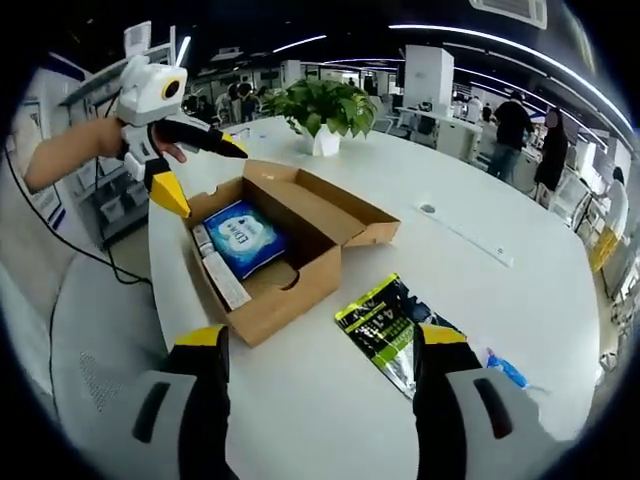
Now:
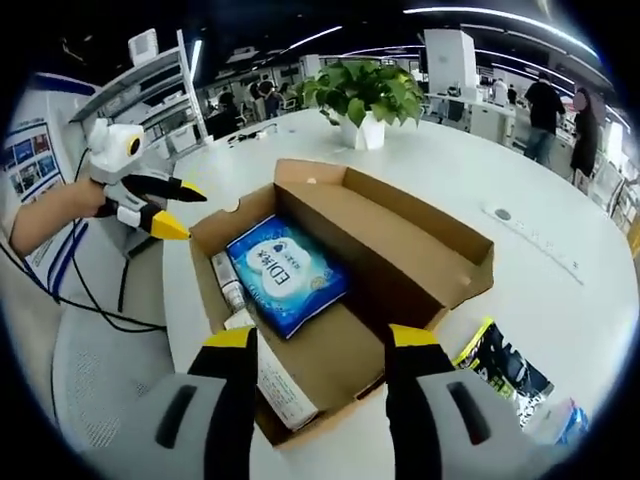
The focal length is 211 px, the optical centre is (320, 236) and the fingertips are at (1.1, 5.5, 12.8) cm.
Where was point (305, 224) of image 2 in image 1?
[262, 206]
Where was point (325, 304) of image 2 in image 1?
[271, 257]
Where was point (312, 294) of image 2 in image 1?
[261, 249]
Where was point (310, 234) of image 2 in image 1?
[265, 214]
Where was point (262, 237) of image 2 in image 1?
[231, 215]
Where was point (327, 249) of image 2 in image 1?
[276, 223]
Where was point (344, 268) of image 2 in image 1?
[285, 234]
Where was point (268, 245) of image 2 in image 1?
[235, 220]
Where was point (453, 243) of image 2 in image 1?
[364, 219]
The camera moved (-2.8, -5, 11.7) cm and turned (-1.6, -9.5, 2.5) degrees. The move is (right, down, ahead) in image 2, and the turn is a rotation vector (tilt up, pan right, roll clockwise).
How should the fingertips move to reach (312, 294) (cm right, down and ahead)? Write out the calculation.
Match in image 1: (261, 249)
Lens distortion: small
With the camera's turn undone = (261, 249) rotated by (1.6, 9.5, -2.5) degrees = (298, 244)
Parallax in y = 244 - 294 = -50 px
Pixels from centre = 244 - 236 = 8 px
Depth = (focal length * move down - pixels from centre * move ahead) / parallax = (211 * (-5) - 8 * 11.7) / (-50) = (-1055 - 93.6) / (-50) = -1148.6 / (-50) = 23.0 cm
Right of the camera: about -0.8 cm
Down from the camera: about 6.6 cm
Offset = (right, down, depth) - fingertips = (-0.8, 6.6, 23.0) - (1.1, 5.5, 12.8) = (-1.9, 1.1, 10.2) cm
Is that point where the fingertips would close? no
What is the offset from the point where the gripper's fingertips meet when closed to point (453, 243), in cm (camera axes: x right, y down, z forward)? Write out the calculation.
Match in image 1: (364, 219)
Lens distortion: too large to triangulate
Estimated depth: about 25.3 cm
Right of the camera: about 18.7 cm
Down from the camera: about 1.0 cm
Offset = (right, down, depth) - fingertips = (18.7, 1.0, 25.3) - (1.1, 5.5, 12.8) = (17.6, -4.5, 12.5) cm
Is that point where the fingertips would close? no
